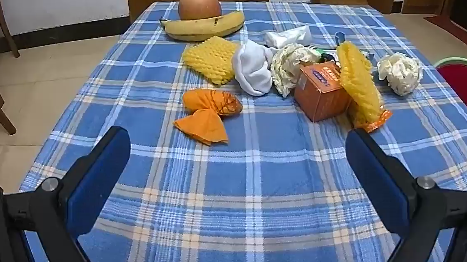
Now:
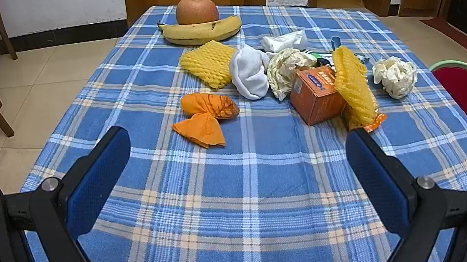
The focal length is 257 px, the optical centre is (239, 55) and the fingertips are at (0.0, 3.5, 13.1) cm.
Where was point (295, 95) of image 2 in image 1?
[299, 92]
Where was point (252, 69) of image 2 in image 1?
[256, 64]
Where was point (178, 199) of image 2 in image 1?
[179, 197]
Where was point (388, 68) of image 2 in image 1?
[393, 64]
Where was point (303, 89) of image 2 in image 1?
[308, 85]
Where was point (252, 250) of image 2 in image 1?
[255, 250]
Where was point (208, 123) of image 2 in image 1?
[210, 120]
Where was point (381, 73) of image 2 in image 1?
[386, 70]
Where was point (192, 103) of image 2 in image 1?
[194, 99]
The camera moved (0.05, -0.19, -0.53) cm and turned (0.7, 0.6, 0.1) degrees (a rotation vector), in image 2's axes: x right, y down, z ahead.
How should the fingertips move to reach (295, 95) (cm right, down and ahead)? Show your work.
In image 1: (299, 92)
Lens distortion: small
Corrected for the turn = (299, 92) rotated by (-0.7, -0.6, -0.1) degrees = (296, 95)
Parallax in x = 296 - 295 = 1 px, too small to triangulate
Depth ≈ 28.3 cm
Right of the camera ≈ 6.2 cm
Down from the camera ≈ 4.6 cm
From the fingertips = (right, down, depth) - fingertips = (6.2, 4.6, 28.3) - (0.0, 3.5, 13.1) = (6.2, 1.1, 15.2) cm
If I closed now, would that point be between the fingertips? no
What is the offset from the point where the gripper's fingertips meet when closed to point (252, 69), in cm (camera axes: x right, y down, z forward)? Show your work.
In image 1: (256, 64)
Lens distortion: small
Corrected for the turn = (256, 64) rotated by (-0.7, -0.6, -0.1) degrees = (253, 67)
Parallax in y = 67 - 69 = -2 px, too small to triangulate
Depth ≈ 28.8 cm
Right of the camera = (x - centre x) * depth / focal length = (252 - 239) * 28.8 / 257 = 1.5 cm
Down from the camera = (y - centre y) * depth / focal length = (69 - 55) * 28.8 / 257 = 1.6 cm
From the fingertips = (right, down, depth) - fingertips = (1.5, 1.6, 28.8) - (0.0, 3.5, 13.1) = (1.5, -1.9, 15.7) cm
If I closed now, would that point be between the fingertips? no
